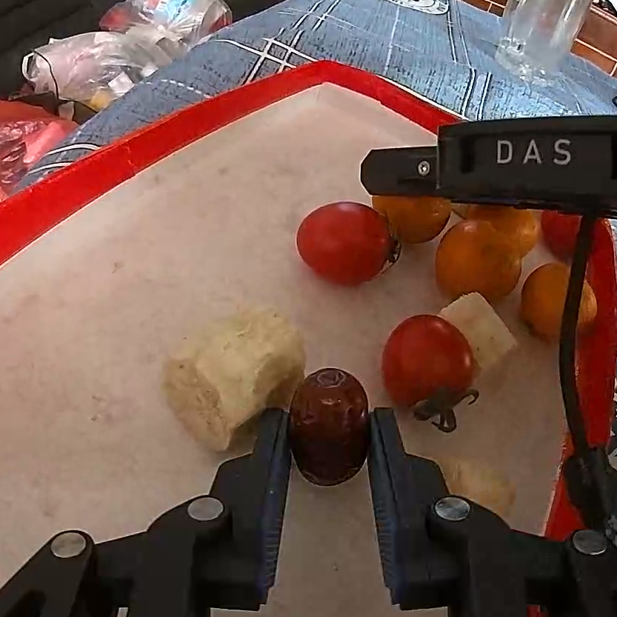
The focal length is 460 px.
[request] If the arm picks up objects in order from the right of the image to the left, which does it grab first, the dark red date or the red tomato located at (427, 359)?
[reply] the red tomato
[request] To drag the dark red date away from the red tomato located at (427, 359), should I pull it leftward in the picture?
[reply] yes
